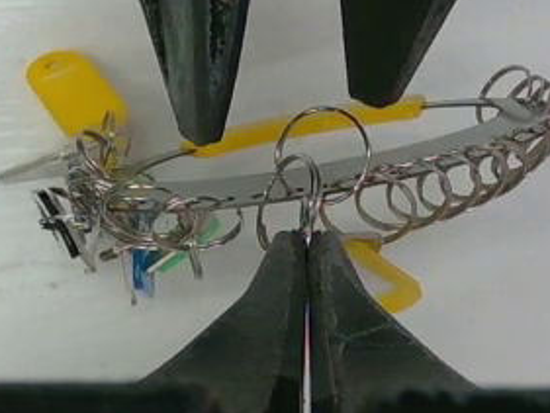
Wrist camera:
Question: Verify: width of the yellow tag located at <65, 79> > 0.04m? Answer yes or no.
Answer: No

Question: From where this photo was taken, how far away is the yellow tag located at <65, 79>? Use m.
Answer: Roughly 0.26m

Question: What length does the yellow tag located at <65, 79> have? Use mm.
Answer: Roughly 31mm

